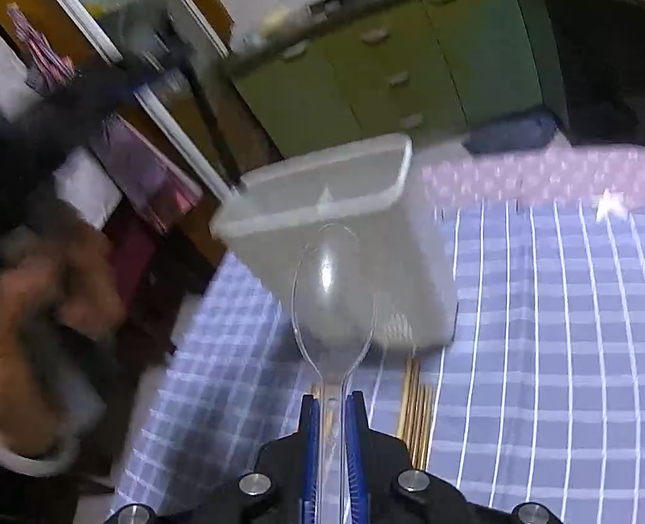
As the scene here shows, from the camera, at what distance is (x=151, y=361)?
170.8 centimetres

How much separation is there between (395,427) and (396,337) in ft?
0.238

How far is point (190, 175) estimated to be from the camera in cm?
130.7

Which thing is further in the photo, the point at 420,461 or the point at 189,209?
the point at 189,209

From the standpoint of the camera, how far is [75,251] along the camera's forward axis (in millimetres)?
154

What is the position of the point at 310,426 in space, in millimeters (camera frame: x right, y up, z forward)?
(-3, -45, 100)

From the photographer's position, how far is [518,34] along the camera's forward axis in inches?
50.93

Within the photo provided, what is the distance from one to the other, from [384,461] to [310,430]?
0.076 feet

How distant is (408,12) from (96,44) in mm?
1133

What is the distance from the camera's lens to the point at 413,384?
282 millimetres

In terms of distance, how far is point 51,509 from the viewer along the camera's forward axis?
117.1cm

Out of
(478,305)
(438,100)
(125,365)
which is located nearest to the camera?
(478,305)

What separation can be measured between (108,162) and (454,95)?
1421 millimetres

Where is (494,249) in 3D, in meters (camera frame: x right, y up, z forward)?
(0.156, 0.015, 0.331)

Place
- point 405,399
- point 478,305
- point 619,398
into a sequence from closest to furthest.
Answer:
point 619,398, point 405,399, point 478,305

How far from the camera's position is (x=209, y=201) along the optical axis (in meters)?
1.387

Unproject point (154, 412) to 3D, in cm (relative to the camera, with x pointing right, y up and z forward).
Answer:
(-19.9, -17.1, 40.1)

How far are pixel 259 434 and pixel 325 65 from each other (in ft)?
5.077

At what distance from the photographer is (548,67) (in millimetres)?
1264

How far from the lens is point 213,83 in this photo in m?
1.478

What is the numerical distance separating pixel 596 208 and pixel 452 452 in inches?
10.42

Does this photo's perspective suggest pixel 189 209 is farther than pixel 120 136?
Yes

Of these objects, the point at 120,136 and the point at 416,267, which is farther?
the point at 120,136
